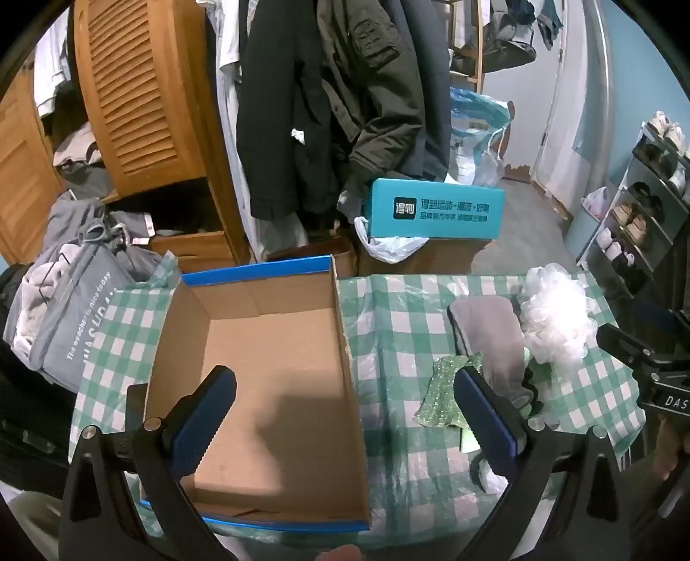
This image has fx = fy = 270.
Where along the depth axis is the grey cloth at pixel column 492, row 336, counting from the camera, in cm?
32 cm
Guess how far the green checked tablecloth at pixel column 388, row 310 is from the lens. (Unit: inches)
16 in
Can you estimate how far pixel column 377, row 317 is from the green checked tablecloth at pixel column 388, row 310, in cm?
2 cm
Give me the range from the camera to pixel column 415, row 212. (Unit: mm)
562 mm
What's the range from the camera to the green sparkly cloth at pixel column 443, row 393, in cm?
31 cm
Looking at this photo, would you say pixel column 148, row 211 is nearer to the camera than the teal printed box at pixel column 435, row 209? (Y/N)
N
